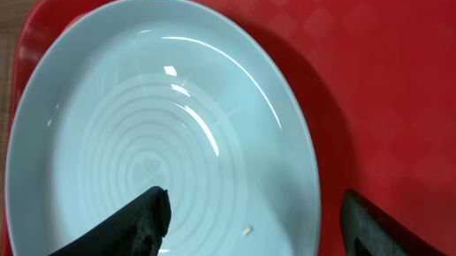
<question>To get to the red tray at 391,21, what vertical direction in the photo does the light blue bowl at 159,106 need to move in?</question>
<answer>up</answer>
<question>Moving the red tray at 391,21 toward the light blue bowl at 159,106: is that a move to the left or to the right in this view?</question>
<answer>left</answer>
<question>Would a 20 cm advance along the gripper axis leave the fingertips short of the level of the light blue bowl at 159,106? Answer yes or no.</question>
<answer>no</answer>
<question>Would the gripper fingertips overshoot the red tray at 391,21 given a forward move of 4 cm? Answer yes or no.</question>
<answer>no</answer>
